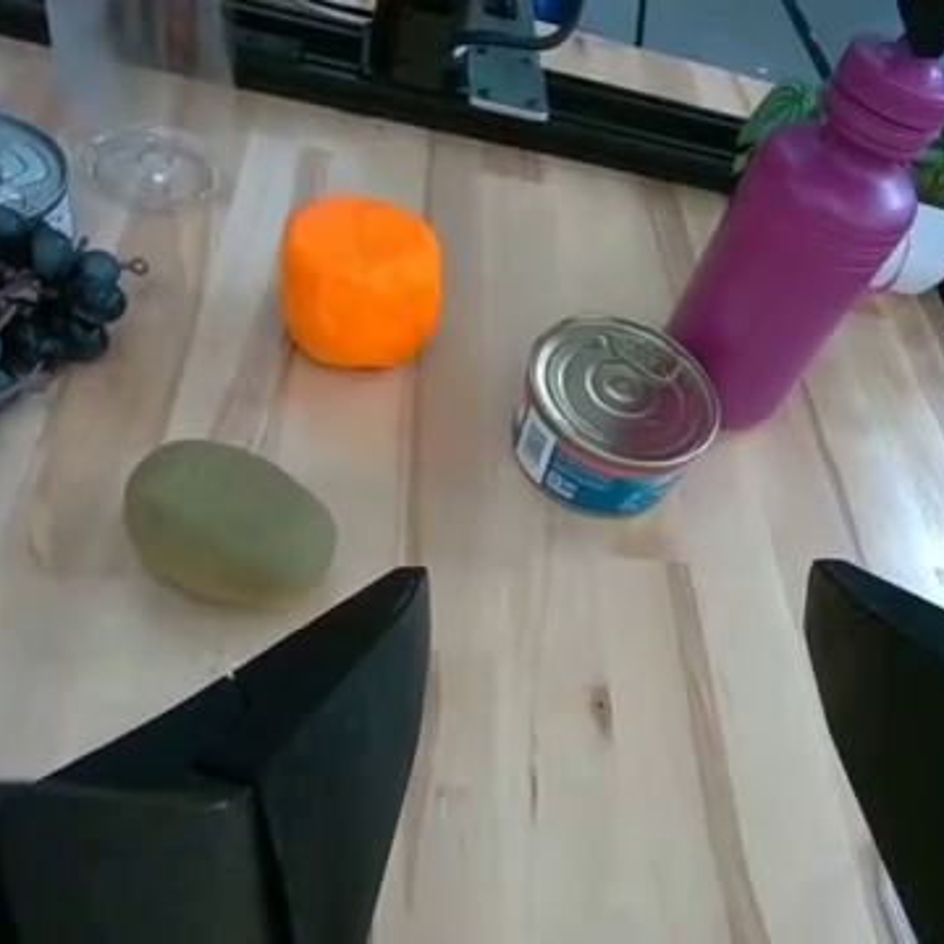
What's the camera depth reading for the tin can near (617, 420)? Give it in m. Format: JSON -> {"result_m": 0.356}
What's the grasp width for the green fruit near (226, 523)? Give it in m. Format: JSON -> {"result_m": 0.068}
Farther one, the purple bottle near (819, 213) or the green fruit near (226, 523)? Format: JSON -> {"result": "purple bottle"}
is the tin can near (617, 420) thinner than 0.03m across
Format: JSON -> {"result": false}
